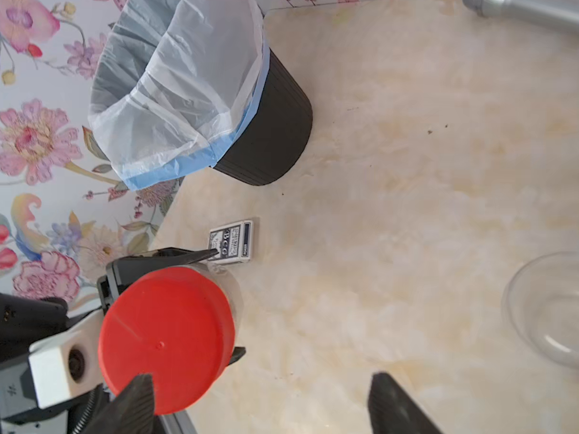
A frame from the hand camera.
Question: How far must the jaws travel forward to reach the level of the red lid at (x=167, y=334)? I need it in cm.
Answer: Still 6.3 cm.

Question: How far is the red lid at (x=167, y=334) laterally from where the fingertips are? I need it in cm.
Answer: Should be 5.0 cm left.

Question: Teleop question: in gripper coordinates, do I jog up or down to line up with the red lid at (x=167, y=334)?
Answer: It's down in the gripper's frame.

